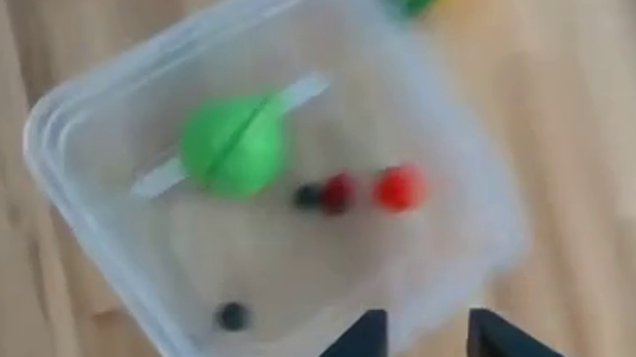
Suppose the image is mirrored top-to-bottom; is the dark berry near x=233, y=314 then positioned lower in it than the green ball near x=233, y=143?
No.
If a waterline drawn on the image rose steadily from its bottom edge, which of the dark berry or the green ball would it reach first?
The dark berry.
